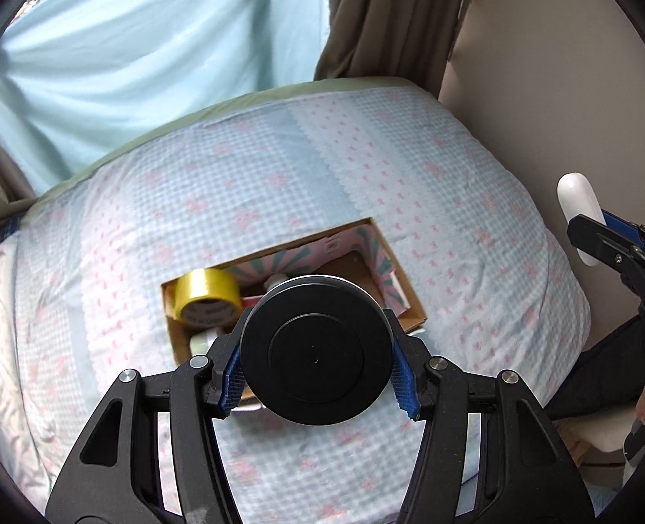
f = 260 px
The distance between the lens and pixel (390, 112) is 61 centimeters.
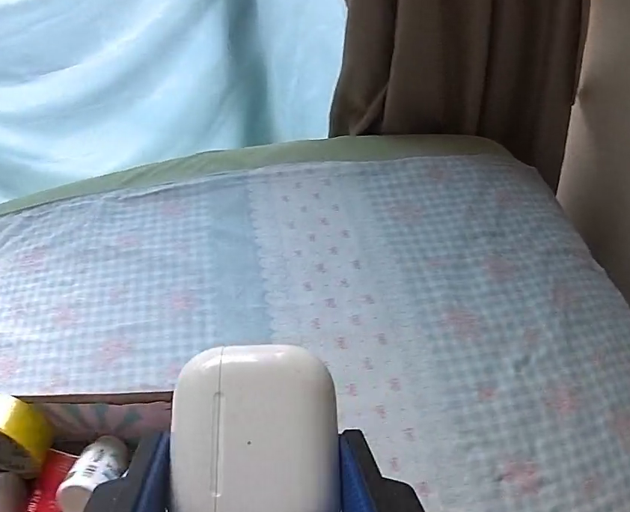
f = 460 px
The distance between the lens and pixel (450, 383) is 49 centimeters.
